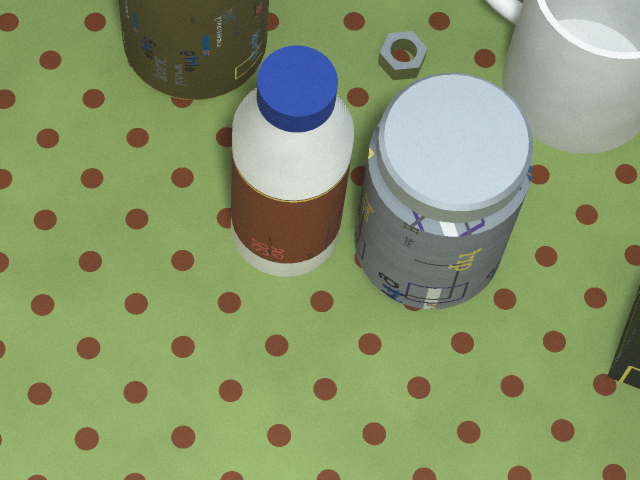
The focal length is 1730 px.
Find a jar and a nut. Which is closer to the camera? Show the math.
Jar: pixel (442, 189), depth ~ 65.7 cm
Nut: pixel (405, 44), depth ~ 79.6 cm
Comparison: 65.7 < 79.6
Closer to the camera: jar
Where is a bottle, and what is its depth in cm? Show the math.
Position in the image: (290, 164)
Endpoints: (232, 159), (350, 162)
Span in the image = sqrt((350 - 232)**2 + (162 - 159)**2) = 118 px
True span ~ 4.6 cm
Depth = focal length * true span / span in the image = 1730 * 4.6 / 118 = 67.4 cm
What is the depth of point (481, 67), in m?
0.799
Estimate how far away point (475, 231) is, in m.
0.672
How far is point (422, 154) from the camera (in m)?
0.663
